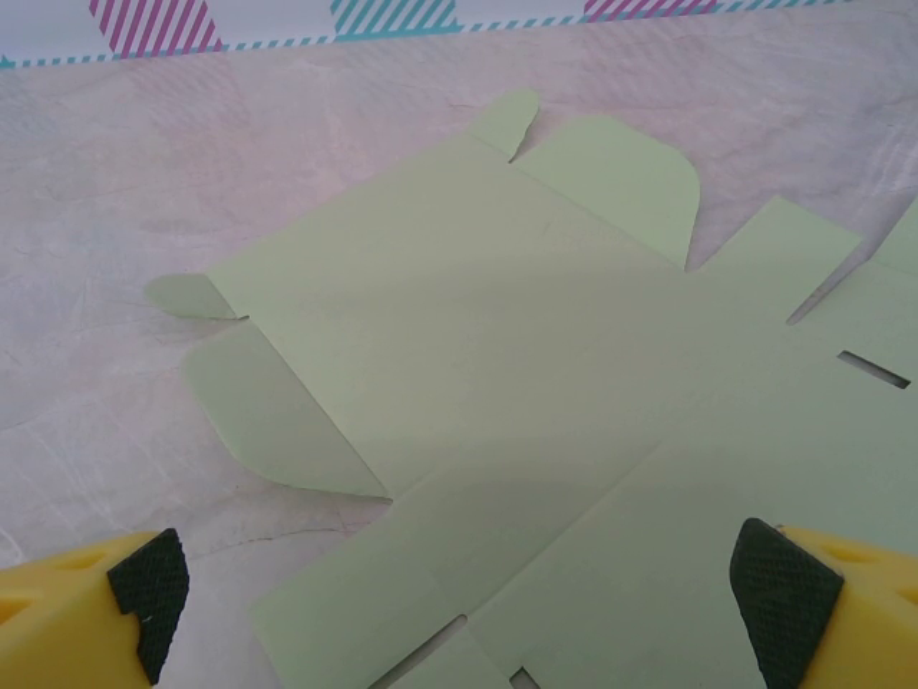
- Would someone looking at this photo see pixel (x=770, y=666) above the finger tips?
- no
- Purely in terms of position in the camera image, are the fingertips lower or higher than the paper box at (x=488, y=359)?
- lower
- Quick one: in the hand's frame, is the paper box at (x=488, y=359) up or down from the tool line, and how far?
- 2.0cm down
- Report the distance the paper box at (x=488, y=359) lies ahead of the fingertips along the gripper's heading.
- ~11.0cm
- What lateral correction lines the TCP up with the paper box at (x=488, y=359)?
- 1.1cm to the right
